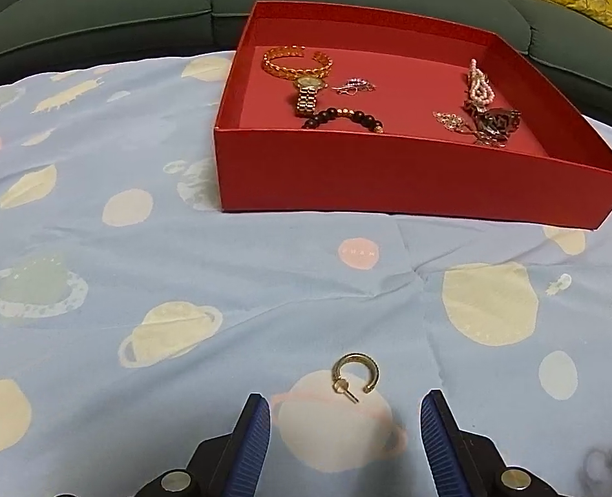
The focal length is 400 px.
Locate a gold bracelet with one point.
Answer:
[295, 60]

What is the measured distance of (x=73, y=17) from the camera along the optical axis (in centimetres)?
69.8

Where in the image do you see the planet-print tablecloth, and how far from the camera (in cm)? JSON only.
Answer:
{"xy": [86, 233], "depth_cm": 19.2}

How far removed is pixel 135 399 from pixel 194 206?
0.106 meters

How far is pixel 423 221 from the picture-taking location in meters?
0.208

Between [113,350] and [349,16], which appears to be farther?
[349,16]

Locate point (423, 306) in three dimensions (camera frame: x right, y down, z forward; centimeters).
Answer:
(5.2, 2.5, 17.1)

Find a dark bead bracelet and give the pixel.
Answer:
[343, 117]

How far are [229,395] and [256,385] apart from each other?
11 millimetres

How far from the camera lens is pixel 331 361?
15.4cm

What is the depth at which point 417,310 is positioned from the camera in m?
0.170

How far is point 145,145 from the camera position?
0.795ft

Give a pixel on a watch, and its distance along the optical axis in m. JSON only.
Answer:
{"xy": [309, 95], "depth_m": 0.265}

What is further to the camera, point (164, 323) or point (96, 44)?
point (96, 44)

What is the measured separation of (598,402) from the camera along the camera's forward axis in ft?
0.463

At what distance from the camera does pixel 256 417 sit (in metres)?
0.102

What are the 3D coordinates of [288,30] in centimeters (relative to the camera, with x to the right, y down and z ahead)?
(-2.1, -21.0, 34.5)

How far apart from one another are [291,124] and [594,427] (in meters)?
0.249

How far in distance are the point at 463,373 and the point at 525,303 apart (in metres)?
0.055

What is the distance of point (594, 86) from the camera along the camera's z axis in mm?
750

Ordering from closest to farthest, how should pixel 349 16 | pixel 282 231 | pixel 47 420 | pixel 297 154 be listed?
1. pixel 47 420
2. pixel 297 154
3. pixel 282 231
4. pixel 349 16
